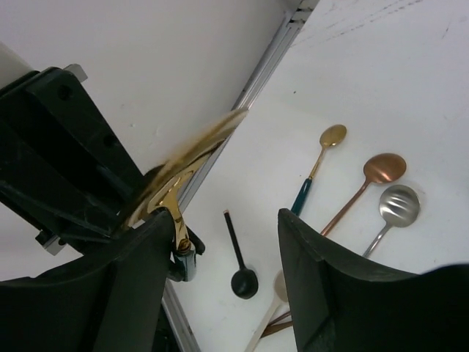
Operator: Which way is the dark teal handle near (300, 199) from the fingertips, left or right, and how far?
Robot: Right: 0.11 meters.
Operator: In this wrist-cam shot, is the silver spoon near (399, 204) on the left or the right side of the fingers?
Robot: Right.
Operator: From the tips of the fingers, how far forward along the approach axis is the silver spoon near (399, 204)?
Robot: About 0.11 meters.
